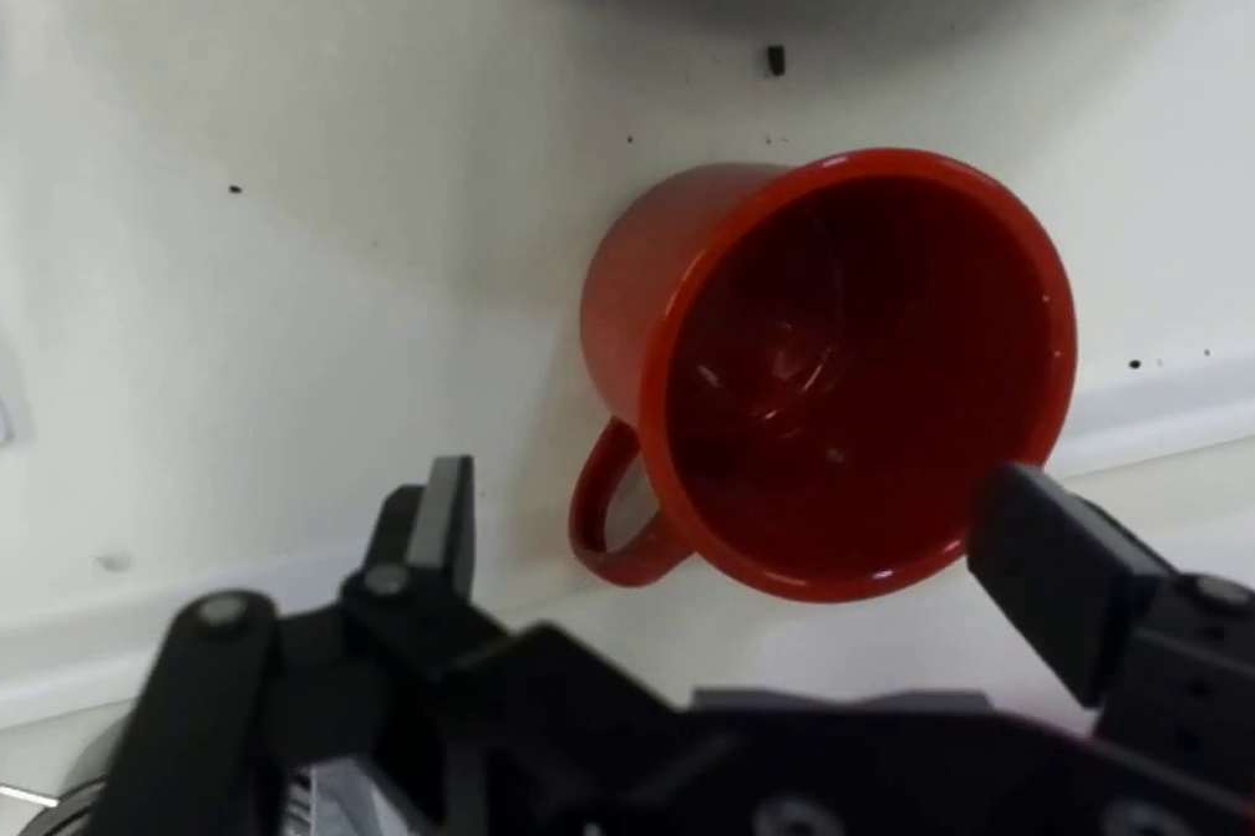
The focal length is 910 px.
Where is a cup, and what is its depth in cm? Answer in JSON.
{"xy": [831, 330], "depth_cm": 25.0}
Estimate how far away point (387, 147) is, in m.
0.226
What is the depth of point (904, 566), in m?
0.183
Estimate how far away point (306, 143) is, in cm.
22.3
